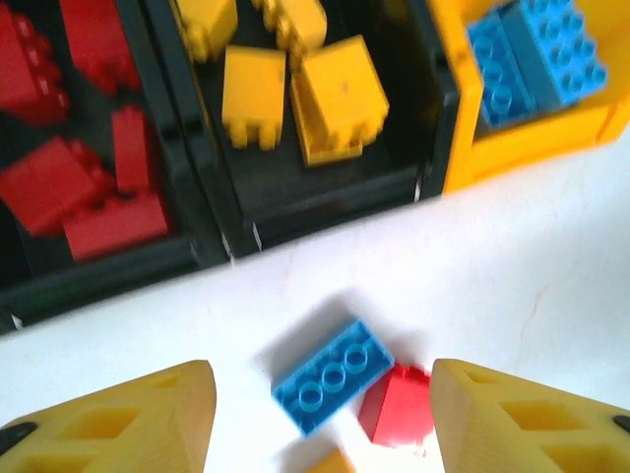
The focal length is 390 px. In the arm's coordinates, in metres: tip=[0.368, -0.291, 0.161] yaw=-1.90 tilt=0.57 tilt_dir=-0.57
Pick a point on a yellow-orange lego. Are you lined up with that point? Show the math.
Yellow-orange lego: pixel (252, 110)
Where the gripper would land: (285, 319)
Gap right in the image ~ -0.019 m
Gap up in the image ~ 0.111 m
Image right, in the arm's axes = (cos(yaw), sin(yaw)) = (cos(-1.90), sin(-1.90)) = (-0.323, -0.946)
Image up, in the arm's axes = (-sin(yaw), cos(yaw)) = (0.946, -0.323)
Move = gap right * image right + gap up * image up = -0.019 * (-0.323, -0.946) + 0.111 * (0.946, -0.323) = (0.111, -0.018) m
New position = tip + move = (0.368, -0.291) + (0.111, -0.018) = (0.479, -0.309) m
Distance to move = sqrt(0.111**2 + (-0.018)**2) = 0.112 m
Lined up (within 0.02 m)? 0.112 >= 0.02, so no
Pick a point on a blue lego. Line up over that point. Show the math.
Blue lego: pixel (352, 360)
Where the gripper would land: (285, 319)
Gap right in the image ~ 0.036 m
Gap up in the image ~ -0.022 m
Image right, in the arm's axes = (cos(yaw), sin(yaw)) = (cos(-1.90), sin(-1.90)) = (-0.323, -0.946)
Image up, in the arm's axes = (-sin(yaw), cos(yaw)) = (0.946, -0.323)
Move = gap right * image right + gap up * image up = 0.036 * (-0.323, -0.946) + (-0.022) * (0.946, -0.323) = (-0.032, -0.027) m
New position = tip + move = (0.368, -0.291) + (-0.032, -0.027) = (0.336, -0.318) m
Distance to move = sqrt((-0.032)**2 + (-0.027)**2) = 0.042 m
Lined up already (within 0.02 m)? 0.042 >= 0.02, so no
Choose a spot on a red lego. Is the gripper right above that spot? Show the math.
Red lego: pixel (395, 414)
Where the gripper would land: (285, 319)
Gap right in the image ~ 0.057 m
Gap up in the image ~ -0.048 m
Image right, in the arm's axes = (cos(yaw), sin(yaw)) = (cos(-1.90), sin(-1.90)) = (-0.323, -0.946)
Image up, in the arm's axes = (-sin(yaw), cos(yaw)) = (0.946, -0.323)
Move = gap right * image right + gap up * image up = 0.057 * (-0.323, -0.946) + (-0.048) * (0.946, -0.323) = (-0.064, -0.038) m
New position = tip + move = (0.368, -0.291) + (-0.064, -0.038) = (0.304, -0.329) m
Distance to move = sqrt((-0.064)**2 + (-0.038)**2) = 0.074 m
Lined up (within 0.02 m)? 0.074 >= 0.02, so no
